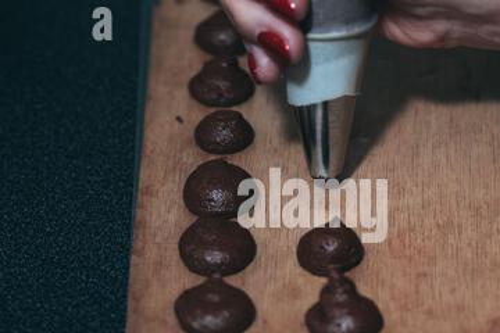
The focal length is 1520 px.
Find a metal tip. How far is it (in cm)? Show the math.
Pixel: (327, 135)
Edge pixels: (321, 178), (331, 100)
Size in pixels = sqrt((331 - 321)^2 + (178 - 100)^2) = 79 px
True size: about 3.0 cm
Depth = focal length * true size / size in pixels = 1520 * 3.0 / 79 = 57.7 cm
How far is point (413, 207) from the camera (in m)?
0.597
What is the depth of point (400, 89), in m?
0.661
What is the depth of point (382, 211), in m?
0.596
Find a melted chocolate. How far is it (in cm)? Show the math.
Pixel: (214, 311)
Edge pixels: (174, 310), (254, 311)
Size in pixels = sqrt((254 - 174)^2 + (311 - 310)^2) = 80 px
True size: about 2.9 cm
Depth = focal length * true size / size in pixels = 1520 * 2.9 / 80 = 55.1 cm
